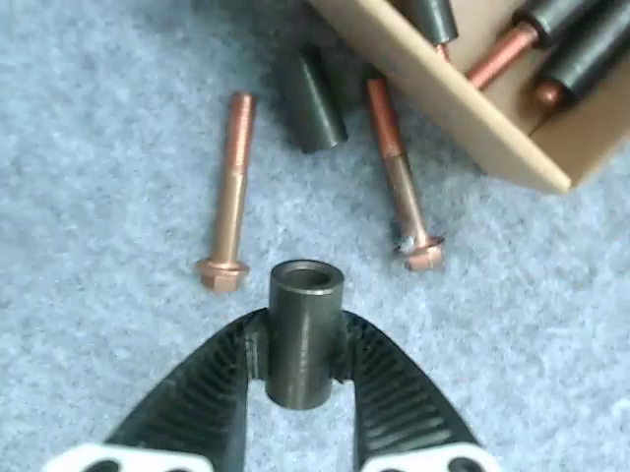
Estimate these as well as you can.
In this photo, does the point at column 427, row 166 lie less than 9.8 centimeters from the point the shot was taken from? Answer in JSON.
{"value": false}

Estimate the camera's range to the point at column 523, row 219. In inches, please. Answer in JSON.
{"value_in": 7.1}

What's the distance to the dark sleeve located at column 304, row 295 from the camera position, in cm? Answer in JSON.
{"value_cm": 10.5}

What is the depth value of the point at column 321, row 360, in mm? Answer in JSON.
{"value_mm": 112}

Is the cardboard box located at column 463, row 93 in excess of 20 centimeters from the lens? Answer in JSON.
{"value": false}

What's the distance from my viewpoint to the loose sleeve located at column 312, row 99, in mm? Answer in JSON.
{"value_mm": 152}

